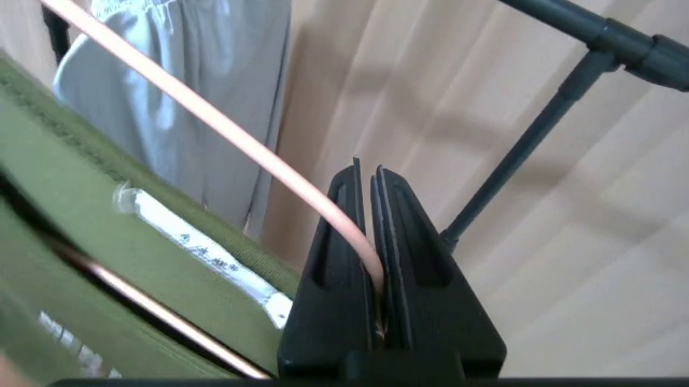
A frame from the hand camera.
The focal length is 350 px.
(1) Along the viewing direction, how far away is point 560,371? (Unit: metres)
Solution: Approximately 0.895 m.
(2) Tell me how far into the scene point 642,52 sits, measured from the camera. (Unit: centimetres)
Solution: The depth is 27.6 cm.
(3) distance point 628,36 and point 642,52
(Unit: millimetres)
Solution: approx 17 mm
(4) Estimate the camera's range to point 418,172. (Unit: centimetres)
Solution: About 76.1 cm.
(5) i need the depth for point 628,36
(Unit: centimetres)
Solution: Maybe 27.5 cm.
